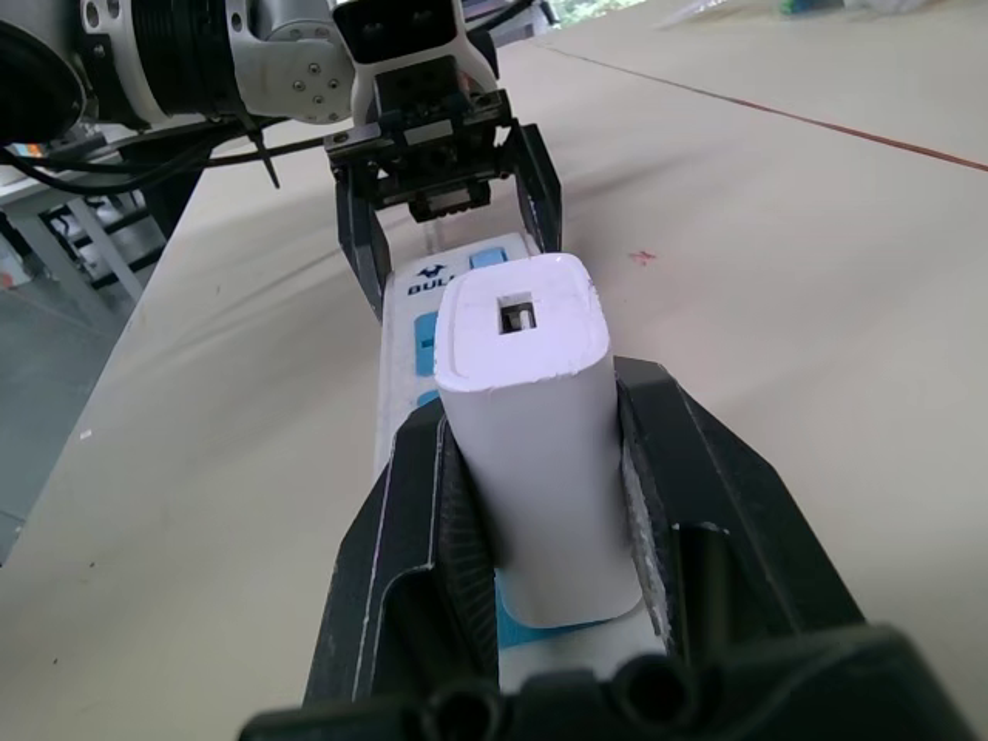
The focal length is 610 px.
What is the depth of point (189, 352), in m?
0.29
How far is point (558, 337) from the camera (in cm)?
7.6
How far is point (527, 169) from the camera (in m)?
0.23
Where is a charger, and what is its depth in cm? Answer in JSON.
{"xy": [533, 433], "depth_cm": 7.3}
